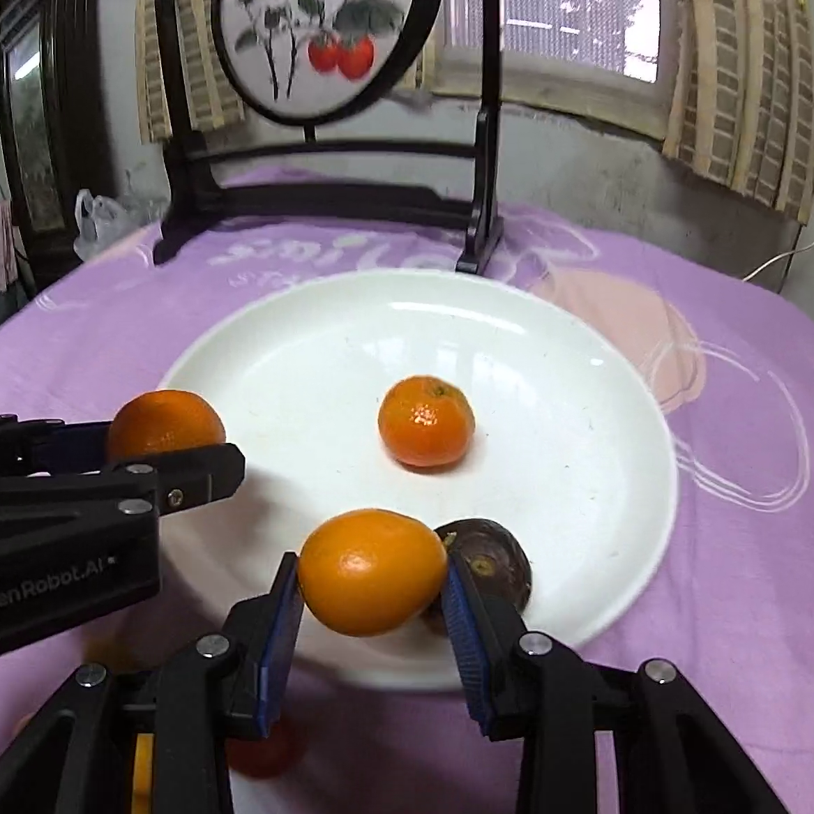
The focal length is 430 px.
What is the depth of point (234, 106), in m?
0.760
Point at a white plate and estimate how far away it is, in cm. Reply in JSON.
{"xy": [569, 461], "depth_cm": 19.9}
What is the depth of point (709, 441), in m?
0.198
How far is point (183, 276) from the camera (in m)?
0.352
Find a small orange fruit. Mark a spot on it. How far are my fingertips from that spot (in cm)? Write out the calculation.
Where the fingertips would meet: at (380, 574), depth ≈ 12.9 cm
Small orange fruit: at (372, 568), depth ≈ 9.7 cm
Forward = object depth − fingertip depth = 9.7 − 12.9 = -3.2 cm
Right of the fingertips ≈ -0.2 cm
Down from the fingertips ≈ -1.1 cm
Total distance = √(forward² + right² + down²) = √((-3.2)² + (-0.2)² + (-1.1)²) = 3.4 cm
